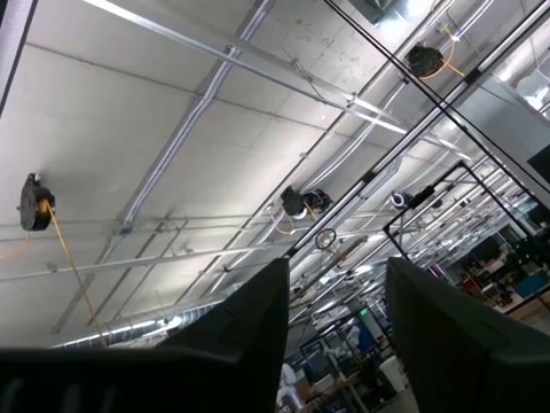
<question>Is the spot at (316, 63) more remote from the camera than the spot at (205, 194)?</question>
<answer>no</answer>
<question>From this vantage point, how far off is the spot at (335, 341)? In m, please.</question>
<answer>4.23</answer>
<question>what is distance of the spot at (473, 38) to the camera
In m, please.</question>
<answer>2.58</answer>
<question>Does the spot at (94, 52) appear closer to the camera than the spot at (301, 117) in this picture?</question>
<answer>yes</answer>
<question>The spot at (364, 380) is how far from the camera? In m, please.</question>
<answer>4.11</answer>
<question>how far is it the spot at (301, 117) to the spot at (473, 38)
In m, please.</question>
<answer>1.44</answer>
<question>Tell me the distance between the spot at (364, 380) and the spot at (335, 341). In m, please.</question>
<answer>0.54</answer>
